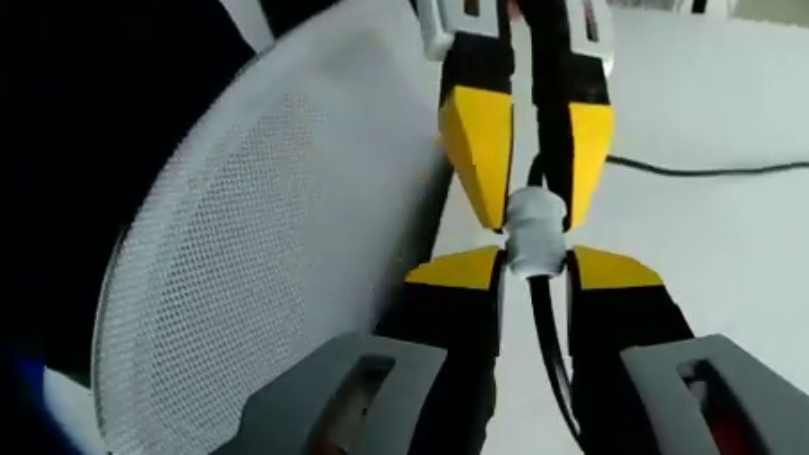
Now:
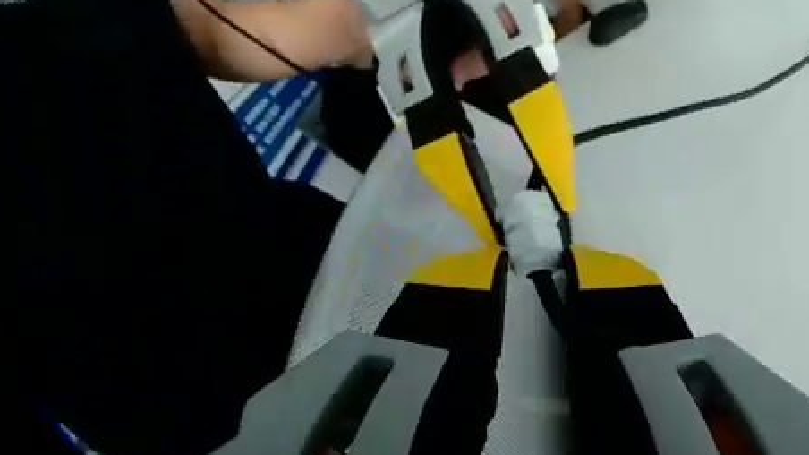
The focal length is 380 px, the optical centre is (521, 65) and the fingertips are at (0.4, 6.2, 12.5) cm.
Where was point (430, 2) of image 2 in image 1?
out of view
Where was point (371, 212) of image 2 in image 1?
[284, 73]
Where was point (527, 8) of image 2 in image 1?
[605, 18]
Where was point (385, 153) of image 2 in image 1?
[323, 20]
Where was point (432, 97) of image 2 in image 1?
[496, 40]
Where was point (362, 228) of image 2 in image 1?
[268, 86]
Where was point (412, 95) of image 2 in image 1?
[473, 22]
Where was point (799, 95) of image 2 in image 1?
[705, 196]
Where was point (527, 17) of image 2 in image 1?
[604, 28]
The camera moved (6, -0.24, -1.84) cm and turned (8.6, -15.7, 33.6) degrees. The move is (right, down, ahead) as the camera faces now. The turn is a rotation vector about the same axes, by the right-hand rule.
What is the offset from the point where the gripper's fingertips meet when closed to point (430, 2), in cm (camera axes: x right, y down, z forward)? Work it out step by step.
Same point in image 1: out of view, so can't triangulate
Depth by eye: about 18.2 cm
Right of the camera: about -4.5 cm
Down from the camera: about -3.1 cm
From the fingertips = (right, down, depth) - fingertips = (-4.5, -3.1, 18.2) - (0.4, 6.2, 12.5) = (-4.9, -9.3, 5.7) cm
Would closing now pinch that exact spot? no
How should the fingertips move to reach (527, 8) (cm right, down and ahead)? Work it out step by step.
Same point in image 1: (605, 18)
Lens distortion: small
Corrected for the turn = (605, 18) rotated by (-8.6, 15.7, -33.6) degrees = (687, -2)
Shift in x = 687 - 527 = 160 px
Pixels from centre = 687 - 521 = 166 px
Depth = (focal length * move right - pixels from centre * move ahead) / shift = (380 * 6 - 166 * (-1.84)) / 160 = (2280 - (-305.44)) / 160 = 2585.44 / 160 = 16.2 cm
Right of the camera = (x - centre x) * depth / focal length = (527 - 521) * 16.2 / 380 = 0.3 cm
Down from the camera = (y - centre y) * depth / focal length = (8 - 65) * 16.2 / 380 = -2.4 cm
From the fingertips = (right, down, depth) - fingertips = (0.3, -2.4, 16.2) - (0.4, 6.2, 12.5) = (-0.1, -8.6, 3.7) cm
Would closing now pinch that exact spot? no
